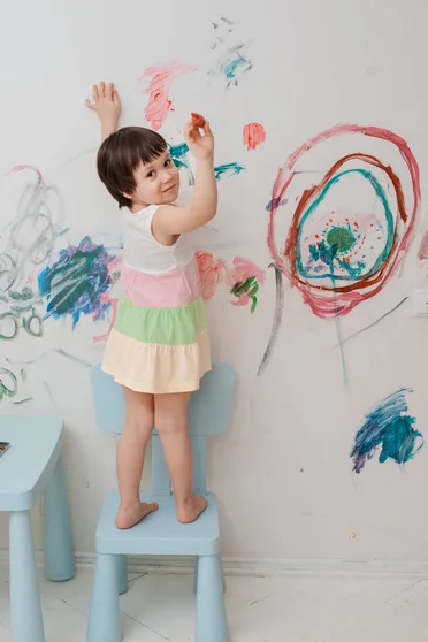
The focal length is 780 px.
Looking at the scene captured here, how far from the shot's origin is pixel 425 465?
206 centimetres

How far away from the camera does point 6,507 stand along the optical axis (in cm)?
169

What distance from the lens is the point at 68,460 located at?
6.87ft

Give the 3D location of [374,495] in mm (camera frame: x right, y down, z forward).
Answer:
(427, 464, 2082)

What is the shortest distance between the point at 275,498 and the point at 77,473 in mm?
535

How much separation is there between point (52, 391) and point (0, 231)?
0.43 metres

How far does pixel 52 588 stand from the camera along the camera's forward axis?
6.75 ft

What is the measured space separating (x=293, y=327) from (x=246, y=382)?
7.4 inches

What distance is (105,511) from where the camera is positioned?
192 centimetres

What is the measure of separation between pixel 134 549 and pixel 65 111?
41.6 inches

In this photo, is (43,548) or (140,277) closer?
(140,277)

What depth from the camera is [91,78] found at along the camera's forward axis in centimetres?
188

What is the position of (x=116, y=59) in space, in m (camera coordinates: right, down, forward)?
(-0.23, -0.63, 1.87)

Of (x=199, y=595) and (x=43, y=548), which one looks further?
(x=43, y=548)

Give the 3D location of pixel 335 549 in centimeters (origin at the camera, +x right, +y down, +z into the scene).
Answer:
(33, 62, 211)

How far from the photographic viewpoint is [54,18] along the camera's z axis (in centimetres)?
187

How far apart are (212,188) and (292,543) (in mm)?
1024

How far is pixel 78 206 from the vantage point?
1.95 meters

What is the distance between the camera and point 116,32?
1.86 metres

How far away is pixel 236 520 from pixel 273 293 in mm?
626
